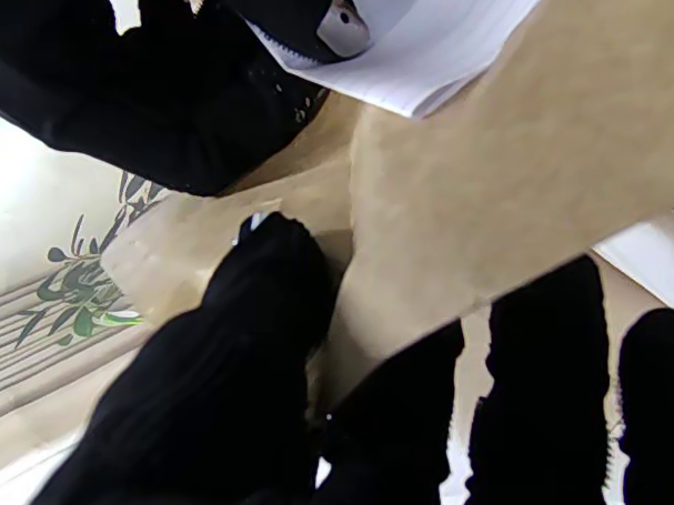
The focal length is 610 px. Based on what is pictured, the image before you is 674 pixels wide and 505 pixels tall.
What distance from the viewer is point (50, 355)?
673 millimetres

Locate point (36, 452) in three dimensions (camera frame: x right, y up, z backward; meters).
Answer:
(-0.290, -0.193, -0.593)

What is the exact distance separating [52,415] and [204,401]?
62.1cm

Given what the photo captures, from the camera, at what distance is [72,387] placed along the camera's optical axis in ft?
2.08

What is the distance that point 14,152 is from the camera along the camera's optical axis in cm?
94.1

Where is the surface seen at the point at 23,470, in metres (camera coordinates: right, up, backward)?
(-0.298, -0.208, -0.586)

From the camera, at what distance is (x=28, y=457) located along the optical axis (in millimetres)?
593

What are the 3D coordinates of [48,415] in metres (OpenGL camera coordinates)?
(-0.289, -0.164, -0.617)

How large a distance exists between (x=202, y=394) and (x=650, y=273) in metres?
0.53

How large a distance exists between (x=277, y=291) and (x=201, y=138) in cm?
9.3

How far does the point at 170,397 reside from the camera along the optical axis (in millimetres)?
73

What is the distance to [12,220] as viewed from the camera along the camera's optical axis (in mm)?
879

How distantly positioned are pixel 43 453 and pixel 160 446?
0.61 metres

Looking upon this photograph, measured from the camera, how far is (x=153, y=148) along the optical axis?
17.2cm

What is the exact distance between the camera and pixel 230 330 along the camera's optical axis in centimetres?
8.3

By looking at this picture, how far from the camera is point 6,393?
0.66 metres
